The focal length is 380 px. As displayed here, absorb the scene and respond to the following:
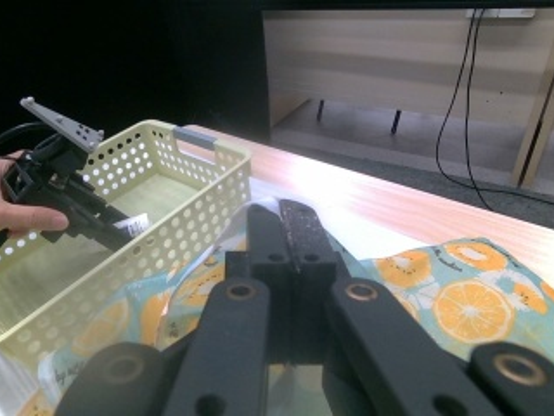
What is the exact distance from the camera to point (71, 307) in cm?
28.4

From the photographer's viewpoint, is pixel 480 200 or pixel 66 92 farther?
pixel 480 200

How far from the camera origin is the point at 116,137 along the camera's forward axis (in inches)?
18.91

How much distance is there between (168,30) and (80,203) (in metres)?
1.131

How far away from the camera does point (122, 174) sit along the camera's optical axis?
0.502 meters

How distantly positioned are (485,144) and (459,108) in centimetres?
32.4

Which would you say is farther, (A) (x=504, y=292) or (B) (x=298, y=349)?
(A) (x=504, y=292)

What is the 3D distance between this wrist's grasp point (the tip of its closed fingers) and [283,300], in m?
0.033

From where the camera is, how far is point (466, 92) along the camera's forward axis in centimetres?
135.5

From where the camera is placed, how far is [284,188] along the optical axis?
51.5 cm

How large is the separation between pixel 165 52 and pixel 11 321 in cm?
119.1

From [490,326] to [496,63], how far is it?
1.239 meters

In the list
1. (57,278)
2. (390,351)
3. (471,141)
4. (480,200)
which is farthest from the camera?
(471,141)

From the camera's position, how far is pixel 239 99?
1.457 meters

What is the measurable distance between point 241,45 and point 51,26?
0.601 m

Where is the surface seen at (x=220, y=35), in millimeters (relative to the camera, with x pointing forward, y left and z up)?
(1304, 199, 605)

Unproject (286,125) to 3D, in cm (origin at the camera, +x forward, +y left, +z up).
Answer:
(207.0, -4.7, 45.0)

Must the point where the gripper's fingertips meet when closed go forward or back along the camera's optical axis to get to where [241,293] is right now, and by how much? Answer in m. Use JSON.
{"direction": "back", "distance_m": 0.042}

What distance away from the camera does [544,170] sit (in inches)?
59.20

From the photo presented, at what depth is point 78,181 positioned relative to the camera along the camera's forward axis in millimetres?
391

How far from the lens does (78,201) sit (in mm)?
387

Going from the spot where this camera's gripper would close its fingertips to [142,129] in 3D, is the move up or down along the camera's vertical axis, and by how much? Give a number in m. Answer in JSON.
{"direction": "up", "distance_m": 0.117}

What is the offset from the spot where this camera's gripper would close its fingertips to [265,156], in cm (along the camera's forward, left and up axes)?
(47.4, 1.7, 8.8)

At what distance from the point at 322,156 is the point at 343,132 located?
0.223 meters

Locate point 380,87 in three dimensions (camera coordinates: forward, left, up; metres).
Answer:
(1.514, -0.400, 0.472)

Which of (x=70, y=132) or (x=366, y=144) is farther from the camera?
(x=366, y=144)

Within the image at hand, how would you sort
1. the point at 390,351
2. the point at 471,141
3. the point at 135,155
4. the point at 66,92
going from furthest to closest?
1. the point at 471,141
2. the point at 66,92
3. the point at 135,155
4. the point at 390,351
